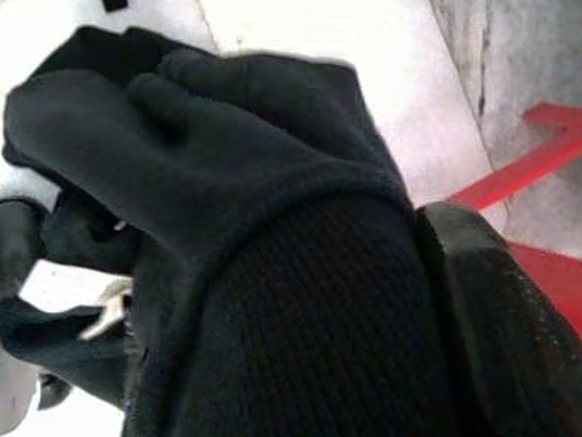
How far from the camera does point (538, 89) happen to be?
75.2cm

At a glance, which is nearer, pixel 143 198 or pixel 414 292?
pixel 414 292

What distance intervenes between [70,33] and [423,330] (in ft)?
1.937

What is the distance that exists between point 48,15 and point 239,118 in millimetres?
542

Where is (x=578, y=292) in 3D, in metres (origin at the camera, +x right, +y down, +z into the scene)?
(0.198, 0.050, 0.411)

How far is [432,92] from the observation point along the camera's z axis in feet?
2.305

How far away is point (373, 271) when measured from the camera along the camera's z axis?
0.065 meters

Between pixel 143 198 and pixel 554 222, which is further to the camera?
pixel 554 222

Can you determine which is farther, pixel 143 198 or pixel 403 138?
pixel 403 138

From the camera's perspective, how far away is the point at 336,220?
0.069 m

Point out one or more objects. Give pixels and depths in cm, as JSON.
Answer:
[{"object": "black garment", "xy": [265, 317], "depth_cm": 6.4}]

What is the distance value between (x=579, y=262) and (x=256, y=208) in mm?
433

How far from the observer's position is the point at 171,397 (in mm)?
73

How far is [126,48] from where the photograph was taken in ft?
1.886

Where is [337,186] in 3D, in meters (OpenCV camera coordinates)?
(0.006, -0.004, 0.072)

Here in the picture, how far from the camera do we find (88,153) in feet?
0.359

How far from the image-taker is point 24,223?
1.912 ft

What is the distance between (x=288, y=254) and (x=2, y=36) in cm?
58.8
